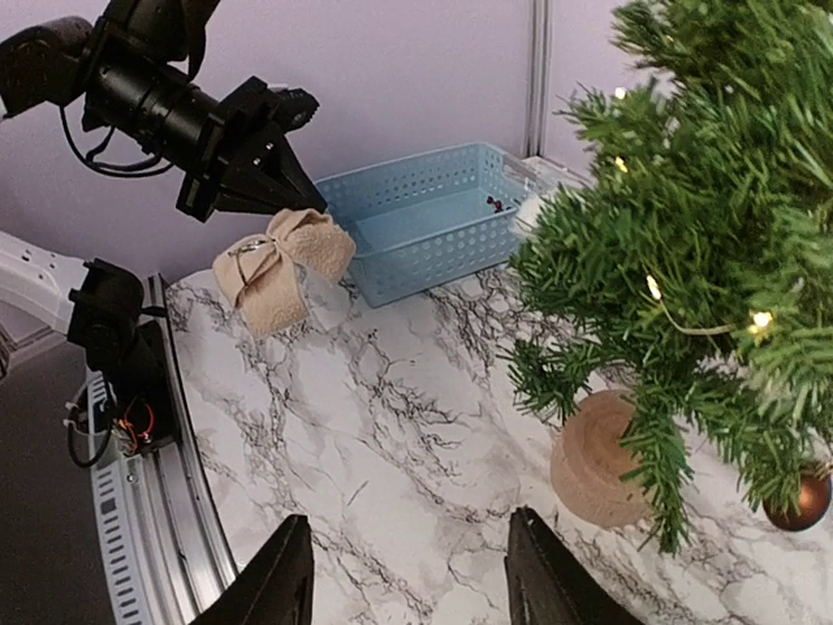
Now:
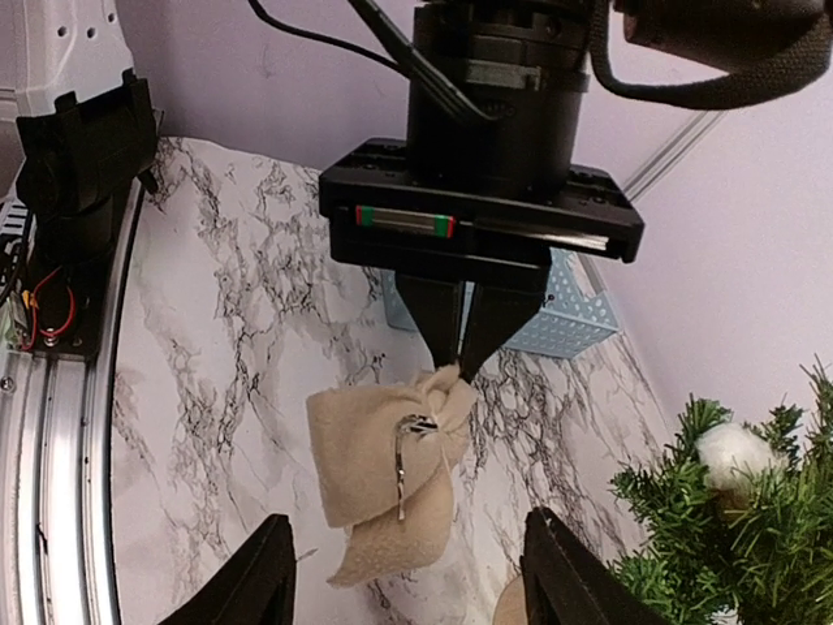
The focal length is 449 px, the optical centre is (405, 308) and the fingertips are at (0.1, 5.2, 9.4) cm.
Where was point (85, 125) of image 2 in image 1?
[94, 294]
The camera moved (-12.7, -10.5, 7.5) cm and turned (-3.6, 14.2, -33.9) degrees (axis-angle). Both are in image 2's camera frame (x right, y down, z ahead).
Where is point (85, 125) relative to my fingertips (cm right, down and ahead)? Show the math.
In image 1: (94, 294)
Lens distortion: too large to triangulate
Depth ≈ 18.6 cm
Right of the camera ≈ -17.3 cm
Down from the camera ≈ -9.9 cm
From the fingertips = (right, down, depth) - fingertips = (-17.3, -9.9, 18.6) - (0.1, 5.2, 9.4) = (-17.4, -15.1, 9.2) cm
Between the fingers? no
